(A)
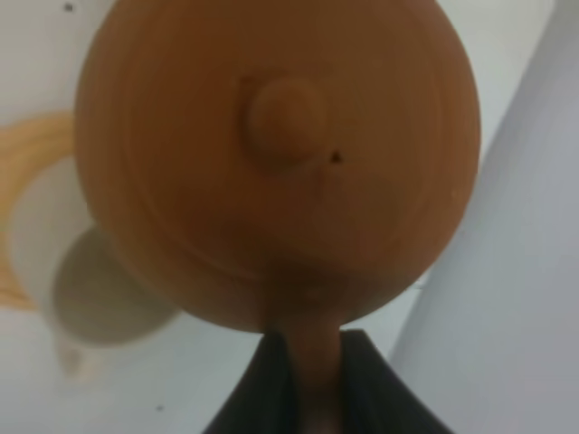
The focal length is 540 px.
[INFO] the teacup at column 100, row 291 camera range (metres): 0.184
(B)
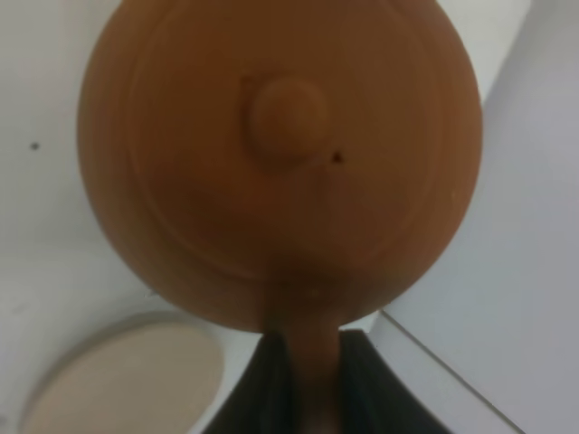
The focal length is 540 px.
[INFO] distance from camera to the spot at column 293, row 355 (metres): 0.104
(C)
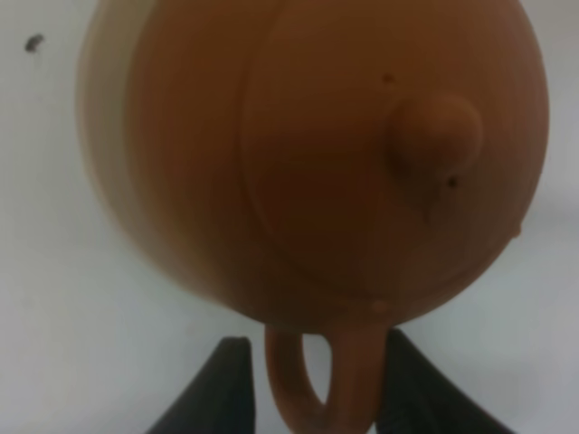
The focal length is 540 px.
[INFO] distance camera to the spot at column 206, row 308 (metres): 0.155
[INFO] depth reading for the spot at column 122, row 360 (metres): 0.150
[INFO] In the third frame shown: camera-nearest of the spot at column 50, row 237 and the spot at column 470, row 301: spot at column 50, row 237
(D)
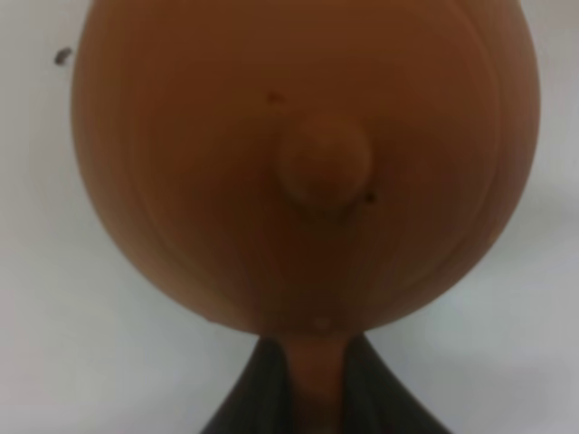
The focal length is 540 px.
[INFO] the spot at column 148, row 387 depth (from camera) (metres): 0.153
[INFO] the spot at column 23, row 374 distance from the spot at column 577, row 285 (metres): 0.179
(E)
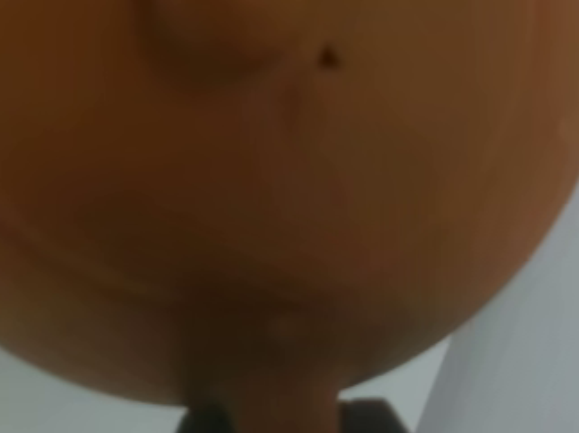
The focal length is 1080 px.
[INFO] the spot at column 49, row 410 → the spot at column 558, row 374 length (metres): 0.234
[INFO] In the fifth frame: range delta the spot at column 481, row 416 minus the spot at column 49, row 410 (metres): 0.187
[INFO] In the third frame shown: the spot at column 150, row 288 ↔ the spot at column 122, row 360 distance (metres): 0.022
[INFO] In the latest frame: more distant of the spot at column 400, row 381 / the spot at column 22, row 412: spot at column 400, row 381
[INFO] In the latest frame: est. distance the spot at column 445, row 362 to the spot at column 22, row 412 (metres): 0.222
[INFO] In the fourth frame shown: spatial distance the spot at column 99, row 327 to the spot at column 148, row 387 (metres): 0.023
